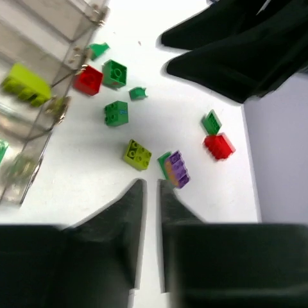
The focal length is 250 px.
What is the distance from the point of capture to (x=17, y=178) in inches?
10.34

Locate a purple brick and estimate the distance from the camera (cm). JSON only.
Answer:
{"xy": [177, 168], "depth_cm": 45.2}

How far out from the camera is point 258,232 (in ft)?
0.108

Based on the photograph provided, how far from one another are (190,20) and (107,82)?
0.205 meters

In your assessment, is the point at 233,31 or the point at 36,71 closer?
the point at 233,31

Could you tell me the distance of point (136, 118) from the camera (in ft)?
1.432

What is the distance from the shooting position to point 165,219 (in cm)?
8.6

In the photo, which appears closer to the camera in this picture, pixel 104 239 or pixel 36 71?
pixel 104 239

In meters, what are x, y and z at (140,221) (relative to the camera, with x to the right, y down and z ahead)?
(-0.007, 0.035, 0.132)

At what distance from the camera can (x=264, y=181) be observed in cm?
75.9

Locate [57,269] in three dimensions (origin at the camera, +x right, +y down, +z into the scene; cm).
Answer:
(-1.5, 1.8, 3.8)

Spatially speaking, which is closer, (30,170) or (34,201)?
(30,170)

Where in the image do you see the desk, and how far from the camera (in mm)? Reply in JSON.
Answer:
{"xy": [204, 211], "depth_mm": 543}

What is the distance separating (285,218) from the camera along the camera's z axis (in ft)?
2.383

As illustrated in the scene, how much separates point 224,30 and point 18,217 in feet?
0.965

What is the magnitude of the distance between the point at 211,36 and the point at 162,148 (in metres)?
0.267

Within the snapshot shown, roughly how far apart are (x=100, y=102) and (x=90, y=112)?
0.027m

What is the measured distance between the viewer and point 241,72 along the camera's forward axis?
204 mm

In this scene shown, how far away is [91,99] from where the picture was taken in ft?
1.246

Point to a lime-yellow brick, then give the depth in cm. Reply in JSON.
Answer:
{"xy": [137, 154], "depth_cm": 40.3}
